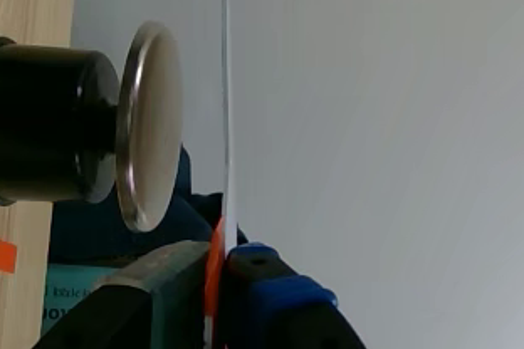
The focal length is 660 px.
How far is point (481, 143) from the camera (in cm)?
100.7
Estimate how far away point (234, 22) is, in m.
0.923
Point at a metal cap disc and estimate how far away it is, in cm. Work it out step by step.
Position in the image: (150, 123)
Endpoints: (149, 22), (149, 230)
Size in pixels = 230 - 22 = 208 px
True size ≈ 4.7 cm
Distance = focal length × true size / size in pixels = 660 × 4.7 / 208 = 14.9 cm
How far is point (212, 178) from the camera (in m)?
1.047
